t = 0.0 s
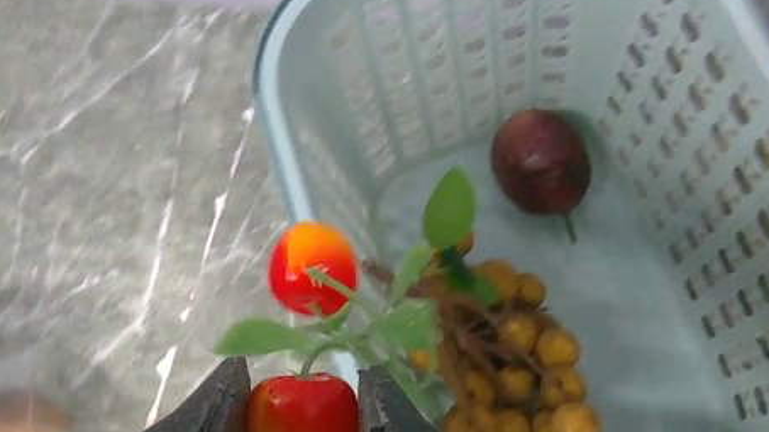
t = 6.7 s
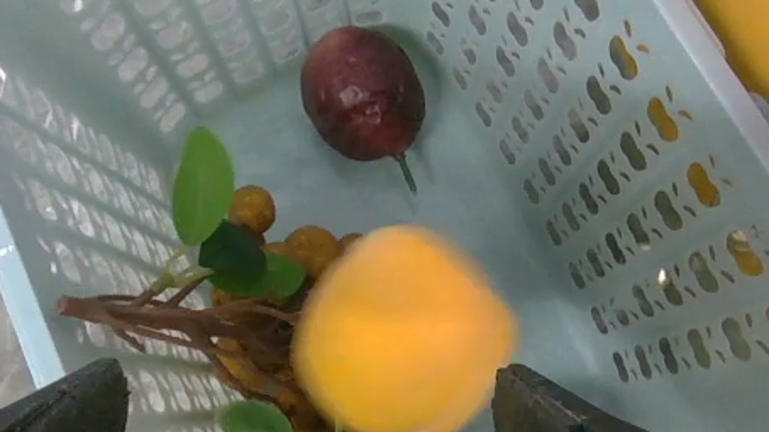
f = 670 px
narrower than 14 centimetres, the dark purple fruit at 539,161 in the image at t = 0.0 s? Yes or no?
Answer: Yes.
